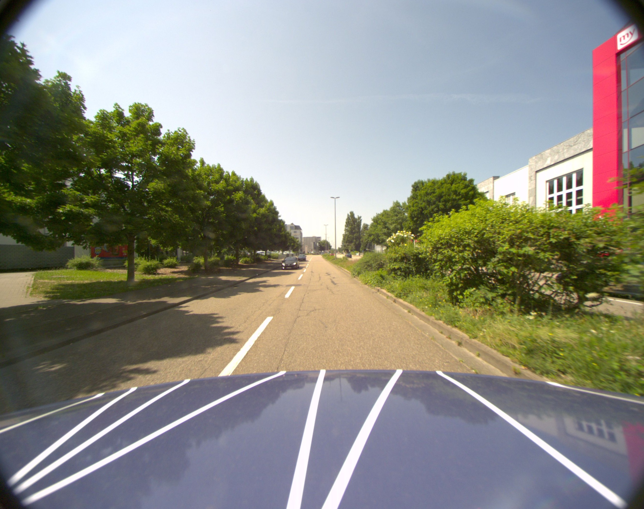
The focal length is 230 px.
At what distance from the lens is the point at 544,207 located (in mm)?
27188

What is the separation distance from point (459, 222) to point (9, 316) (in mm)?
11878

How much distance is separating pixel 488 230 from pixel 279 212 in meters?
41.7

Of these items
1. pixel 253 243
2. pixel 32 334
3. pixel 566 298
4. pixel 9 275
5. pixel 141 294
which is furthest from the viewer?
pixel 253 243

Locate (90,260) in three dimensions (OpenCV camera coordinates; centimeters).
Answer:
(-1568, 23, 1526)

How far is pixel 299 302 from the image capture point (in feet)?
26.6

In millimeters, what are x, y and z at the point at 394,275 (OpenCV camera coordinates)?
(3059, 778, 9709)

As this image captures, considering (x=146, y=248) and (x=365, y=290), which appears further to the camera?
(x=146, y=248)

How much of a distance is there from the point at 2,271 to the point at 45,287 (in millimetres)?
7457

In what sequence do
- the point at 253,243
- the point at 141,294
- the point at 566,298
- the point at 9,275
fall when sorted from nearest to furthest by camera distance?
the point at 566,298
the point at 141,294
the point at 9,275
the point at 253,243

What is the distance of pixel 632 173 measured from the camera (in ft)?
52.2

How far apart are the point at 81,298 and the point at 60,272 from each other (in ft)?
30.5

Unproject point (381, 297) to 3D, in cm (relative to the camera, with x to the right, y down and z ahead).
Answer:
(211, 146, 828)

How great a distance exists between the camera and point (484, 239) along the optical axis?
4.41 metres

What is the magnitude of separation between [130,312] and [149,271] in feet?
34.6

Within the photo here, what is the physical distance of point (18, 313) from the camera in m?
6.35

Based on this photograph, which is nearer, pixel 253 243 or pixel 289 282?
pixel 289 282

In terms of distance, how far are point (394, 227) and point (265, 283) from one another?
134 feet

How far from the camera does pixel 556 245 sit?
13.0ft

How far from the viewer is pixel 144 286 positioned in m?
11.3

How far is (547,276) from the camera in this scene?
4598 mm

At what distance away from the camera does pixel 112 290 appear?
32.7 feet

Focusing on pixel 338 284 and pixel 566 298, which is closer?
pixel 566 298
